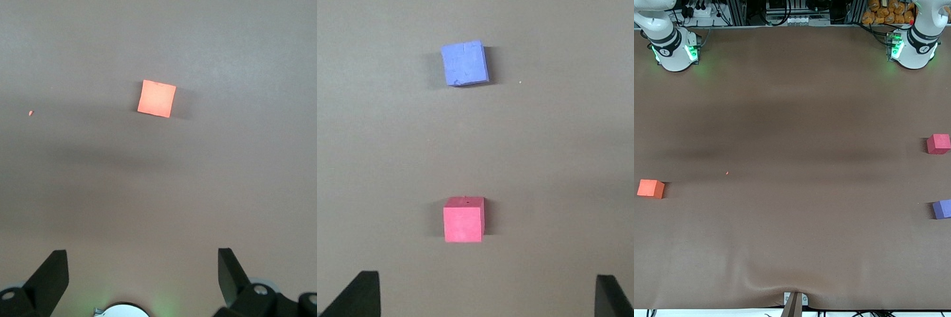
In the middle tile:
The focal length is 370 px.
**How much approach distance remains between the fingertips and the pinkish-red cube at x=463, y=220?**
42.8 centimeters

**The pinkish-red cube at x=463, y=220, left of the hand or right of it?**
left

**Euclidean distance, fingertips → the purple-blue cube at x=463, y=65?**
43.5 centimeters

